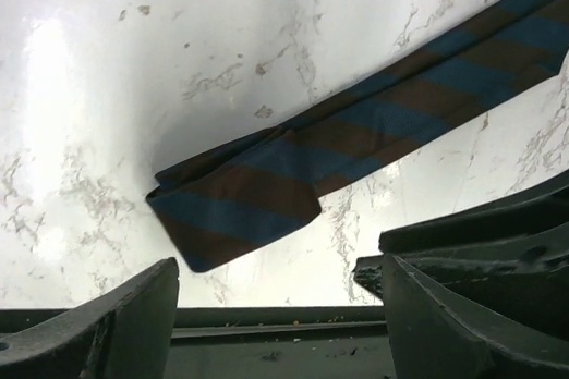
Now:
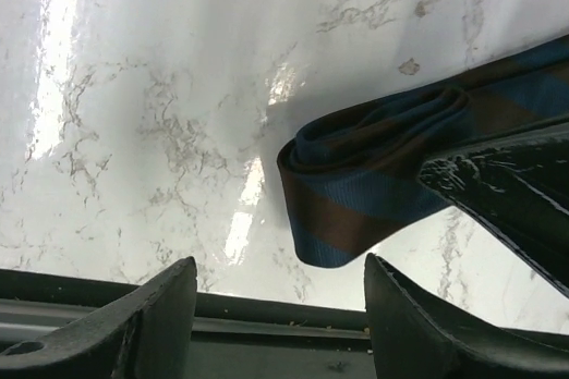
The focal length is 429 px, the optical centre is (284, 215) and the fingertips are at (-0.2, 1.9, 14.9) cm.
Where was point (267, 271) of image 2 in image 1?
[189, 284]
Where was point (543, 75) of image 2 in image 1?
[373, 101]
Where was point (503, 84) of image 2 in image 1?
[341, 112]
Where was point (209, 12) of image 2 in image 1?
[96, 101]
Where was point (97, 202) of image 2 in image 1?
[40, 249]
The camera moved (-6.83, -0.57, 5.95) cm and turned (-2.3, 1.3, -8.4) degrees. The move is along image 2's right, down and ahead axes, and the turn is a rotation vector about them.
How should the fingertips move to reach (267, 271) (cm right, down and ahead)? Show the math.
In image 1: (189, 284)
Lens distortion: small
Without the rotation = (189, 284) rotated by (2.3, -1.3, 8.4) degrees = (171, 252)
Parallax in x = 171 - 267 = -96 px
Pixels from centre = 171 - 284 = -113 px
Depth = (focal length × move right - pixels from centre × move ahead) / parallax = (429 × (-6.83) - (-113) × 5.95) / (-96) = (-2930.07 - (-672.35)) / (-96) = -2257.72 / (-96) = 23.5 cm
Right of the camera = (x - centre x) × depth / focal length = (267 - 284) × 23.5 / 429 = -0.9 cm
Down from the camera = (y - centre y) × depth / focal length = (271 - 215) × 23.5 / 429 = 3.1 cm
From the fingertips = (right, down, depth) - fingertips = (-0.9, 3.1, 23.5) - (-0.2, 1.9, 14.9) = (-0.7, 1.2, 8.6) cm
Between the fingers? no
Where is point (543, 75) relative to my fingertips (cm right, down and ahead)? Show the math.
In image 1: (373, 101)
Lens distortion: small
Without the rotation = (373, 101) rotated by (2.3, -1.3, 8.4) degrees = (381, 97)
Parallax in x = 381 - 543 = -162 px
Pixels from centre = 381 - 284 = 97 px
Depth = (focal length × move right - pixels from centre × move ahead) / parallax = (429 × (-6.83) - 97 × 5.95) / (-162) = (-2930.07 - 577.15) / (-162) = -3507.22 / (-162) = 21.6 cm
Right of the camera ≈ 13.2 cm
Down from the camera ≈ -7.2 cm
From the fingertips = (right, down, depth) - fingertips = (13.2, -7.2, 21.6) - (-0.2, 1.9, 14.9) = (13.4, -9.1, 6.7) cm
Between the fingers? no
